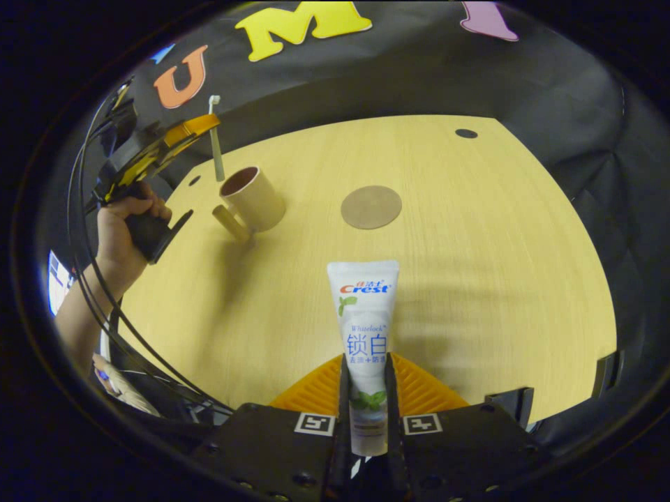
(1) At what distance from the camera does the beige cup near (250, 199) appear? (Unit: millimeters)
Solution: ~333 millimeters
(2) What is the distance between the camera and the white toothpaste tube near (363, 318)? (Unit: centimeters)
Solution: ~13.0 centimeters
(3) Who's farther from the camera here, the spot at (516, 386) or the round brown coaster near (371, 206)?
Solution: the round brown coaster near (371, 206)
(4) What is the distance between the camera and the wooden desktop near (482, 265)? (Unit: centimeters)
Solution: ~23.9 centimeters
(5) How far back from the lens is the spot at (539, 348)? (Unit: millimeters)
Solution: ~158 millimeters
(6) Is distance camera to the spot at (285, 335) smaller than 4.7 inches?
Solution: no
